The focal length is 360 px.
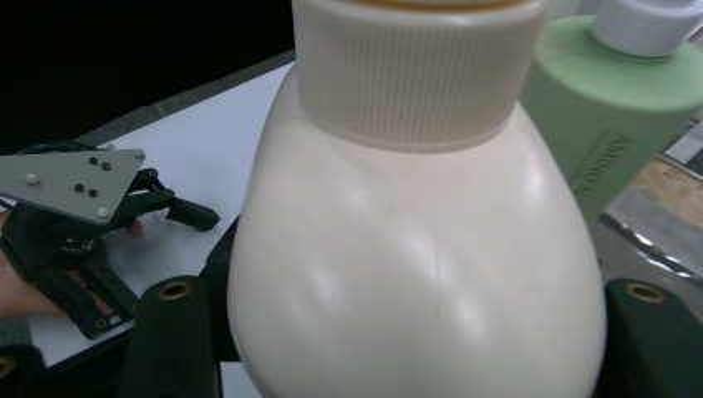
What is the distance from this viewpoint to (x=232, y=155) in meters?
0.392

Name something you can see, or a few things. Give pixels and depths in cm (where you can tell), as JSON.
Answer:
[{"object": "cream bottle", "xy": [415, 249]}, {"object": "green bottle", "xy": [615, 108], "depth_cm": 15.0}]

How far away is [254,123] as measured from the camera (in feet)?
1.383

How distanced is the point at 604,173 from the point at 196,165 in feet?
1.173

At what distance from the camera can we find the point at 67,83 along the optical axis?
1151 mm

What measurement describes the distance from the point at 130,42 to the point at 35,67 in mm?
270

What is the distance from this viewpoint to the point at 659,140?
0.525 feet

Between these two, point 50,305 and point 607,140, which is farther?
point 50,305

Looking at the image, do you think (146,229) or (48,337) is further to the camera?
(146,229)

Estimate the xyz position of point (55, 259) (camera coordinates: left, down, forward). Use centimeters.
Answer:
(18.5, 3.8, 22.5)

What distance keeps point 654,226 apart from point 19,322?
0.523 meters

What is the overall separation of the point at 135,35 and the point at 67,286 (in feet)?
4.074

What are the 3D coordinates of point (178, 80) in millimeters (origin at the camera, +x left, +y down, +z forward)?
(653, -446, 1356)

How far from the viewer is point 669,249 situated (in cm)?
30.2

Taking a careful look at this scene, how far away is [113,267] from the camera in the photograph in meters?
0.314

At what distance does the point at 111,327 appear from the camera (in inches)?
9.38

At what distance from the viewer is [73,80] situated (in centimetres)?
115.4

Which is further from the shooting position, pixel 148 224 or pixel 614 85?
pixel 148 224
